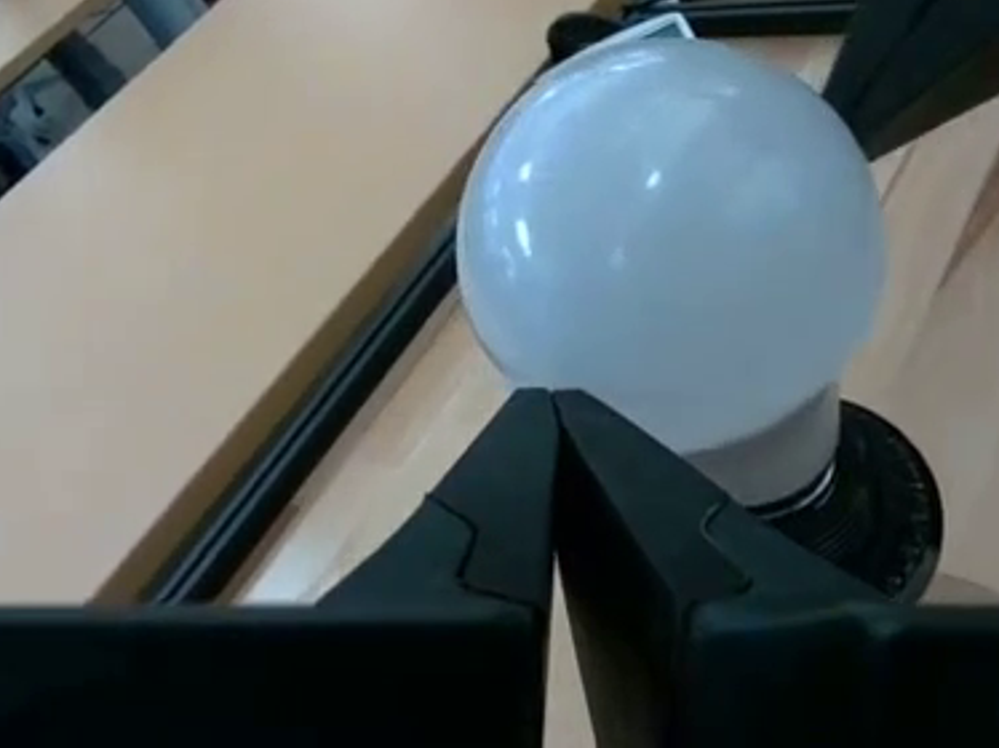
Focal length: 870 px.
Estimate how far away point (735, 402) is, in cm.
12.2
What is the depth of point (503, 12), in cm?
85.7
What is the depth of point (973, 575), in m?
0.333
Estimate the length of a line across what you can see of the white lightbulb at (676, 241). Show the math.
Actual span ≈ 6.2 cm
Opposite edges: (486, 143), (860, 337)
Span in the image = √((860 − 486)² + (337 − 143)²) = 421 px
